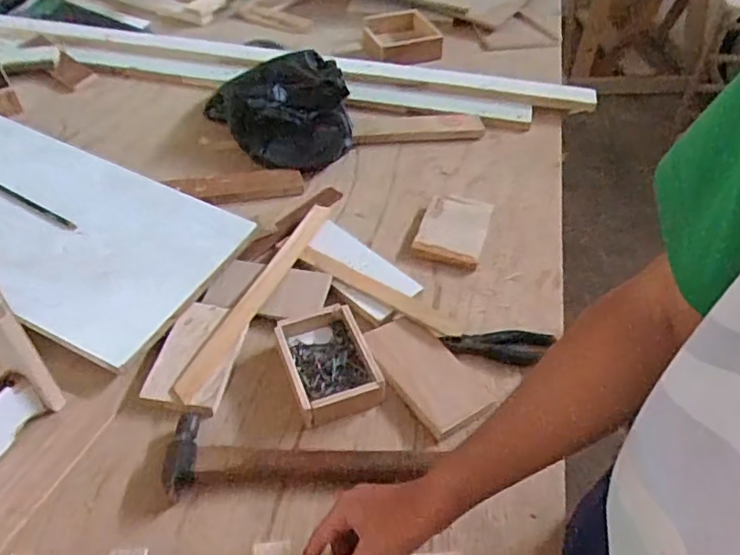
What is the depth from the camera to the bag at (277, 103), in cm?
105.6
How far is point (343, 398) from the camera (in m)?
0.690
